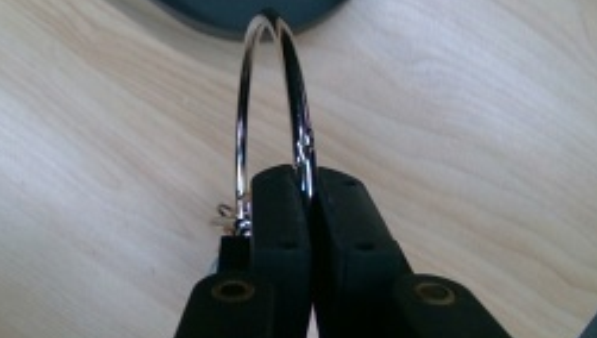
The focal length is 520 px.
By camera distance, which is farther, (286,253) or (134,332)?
(134,332)

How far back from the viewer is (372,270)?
0.263 feet

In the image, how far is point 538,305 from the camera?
1.035ft

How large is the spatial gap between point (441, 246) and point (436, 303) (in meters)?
0.245

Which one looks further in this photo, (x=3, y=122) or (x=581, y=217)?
(x=581, y=217)

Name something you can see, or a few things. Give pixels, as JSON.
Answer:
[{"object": "ring", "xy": [274, 101]}]

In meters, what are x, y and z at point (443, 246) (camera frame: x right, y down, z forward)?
(0.084, 0.046, 0.308)

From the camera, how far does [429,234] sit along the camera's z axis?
306 millimetres

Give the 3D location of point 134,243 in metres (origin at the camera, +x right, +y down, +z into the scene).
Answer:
(-0.094, 0.043, 0.289)

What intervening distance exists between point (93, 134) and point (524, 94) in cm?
24.6

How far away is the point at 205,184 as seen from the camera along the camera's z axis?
291 mm

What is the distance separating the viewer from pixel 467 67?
303mm

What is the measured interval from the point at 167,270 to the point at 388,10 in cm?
19.3

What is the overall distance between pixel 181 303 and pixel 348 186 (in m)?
0.212

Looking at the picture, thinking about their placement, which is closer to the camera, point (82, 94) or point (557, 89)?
point (82, 94)

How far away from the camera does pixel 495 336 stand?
0.214 ft

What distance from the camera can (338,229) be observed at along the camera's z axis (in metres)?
0.086

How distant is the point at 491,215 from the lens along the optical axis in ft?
1.015
